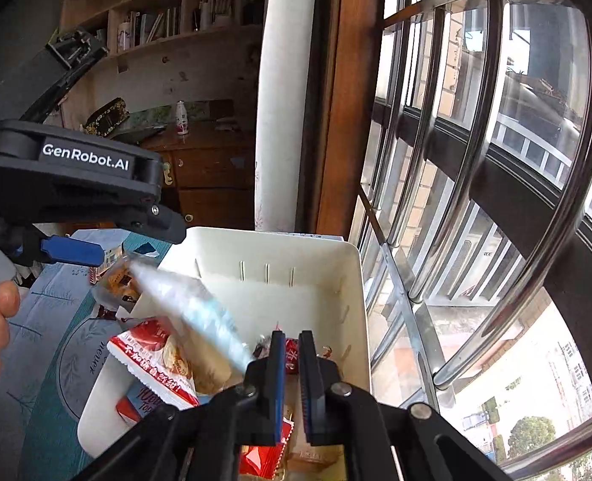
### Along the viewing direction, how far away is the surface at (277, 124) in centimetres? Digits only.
57.0

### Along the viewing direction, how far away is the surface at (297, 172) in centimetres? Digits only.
68.5

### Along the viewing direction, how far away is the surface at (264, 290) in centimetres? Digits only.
37.7

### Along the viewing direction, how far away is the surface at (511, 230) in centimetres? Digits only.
15.7

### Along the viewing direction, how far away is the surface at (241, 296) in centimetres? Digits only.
36.6

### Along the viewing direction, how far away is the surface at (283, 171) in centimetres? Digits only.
66.3

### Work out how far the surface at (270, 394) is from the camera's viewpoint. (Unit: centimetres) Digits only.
7.1

